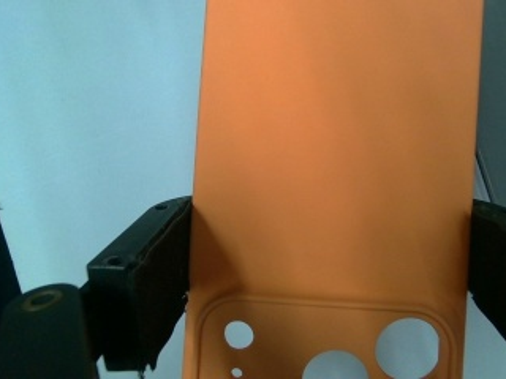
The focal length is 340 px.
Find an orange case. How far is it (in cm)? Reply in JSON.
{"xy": [332, 199], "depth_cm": 7.8}
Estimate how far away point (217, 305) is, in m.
0.080
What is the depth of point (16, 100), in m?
0.160
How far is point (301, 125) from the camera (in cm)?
7.9
